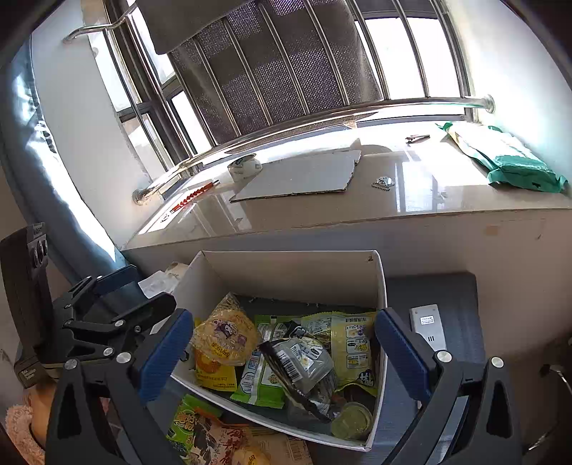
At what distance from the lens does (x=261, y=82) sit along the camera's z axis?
0.546 meters

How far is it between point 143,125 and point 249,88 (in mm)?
445

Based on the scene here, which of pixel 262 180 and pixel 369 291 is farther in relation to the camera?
pixel 262 180

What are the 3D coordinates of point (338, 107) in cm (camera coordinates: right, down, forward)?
(16.8, -41.8, 54.7)

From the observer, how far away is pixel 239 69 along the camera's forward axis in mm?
524

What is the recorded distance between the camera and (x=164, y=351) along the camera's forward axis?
0.243ft

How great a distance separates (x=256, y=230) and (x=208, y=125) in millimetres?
605

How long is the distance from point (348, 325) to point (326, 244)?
0.423 feet

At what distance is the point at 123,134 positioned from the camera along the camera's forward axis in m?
0.594

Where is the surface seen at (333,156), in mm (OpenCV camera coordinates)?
(124, -216, 484)

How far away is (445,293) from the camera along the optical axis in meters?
0.266

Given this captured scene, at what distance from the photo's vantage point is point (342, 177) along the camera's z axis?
1.267 feet

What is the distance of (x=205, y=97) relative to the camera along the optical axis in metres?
0.622

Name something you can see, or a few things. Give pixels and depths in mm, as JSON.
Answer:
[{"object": "box", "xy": [286, 272], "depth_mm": 312}, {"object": "cracker pack", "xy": [225, 338], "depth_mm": 254}, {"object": "white remote", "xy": [427, 326], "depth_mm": 231}]

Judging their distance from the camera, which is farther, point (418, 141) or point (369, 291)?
point (418, 141)

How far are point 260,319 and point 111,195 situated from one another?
65.4cm

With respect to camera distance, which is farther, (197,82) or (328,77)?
(197,82)

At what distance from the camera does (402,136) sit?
18.91 inches
